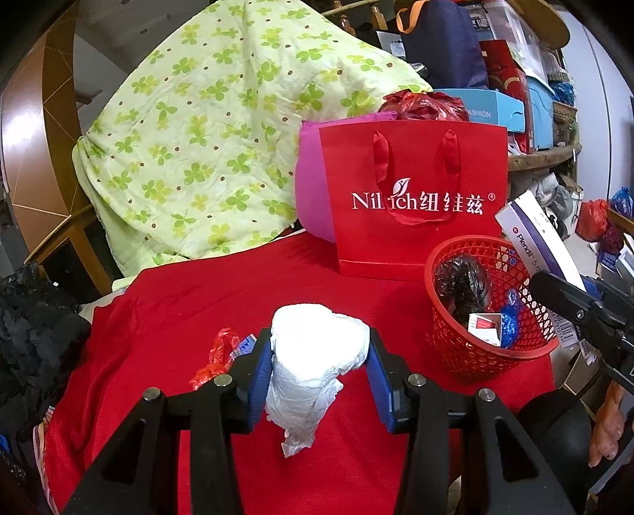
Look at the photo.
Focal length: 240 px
Which one is more distant from the lens: pixel column 126, row 391 or pixel column 213, row 203?
Answer:
pixel column 213, row 203
Ranking pixel column 418, row 105 and pixel column 155, row 103 by distance from the camera, which comes out farther?
Answer:
pixel column 155, row 103
What's the camera depth reading for pixel column 487, row 103, in mm?
Answer:
about 402 millimeters
How far into the scene is pixel column 441, row 85, counting from the camera, in mm?
Answer:
about 507 millimeters
how far away is pixel column 325, row 135 from the camera in this shot
Measure in mm.
Answer:
about 409 millimeters
What's the length of the vector from pixel column 126, row 391 to pixel column 487, row 103, in mm?
Answer:
about 1165 millimeters
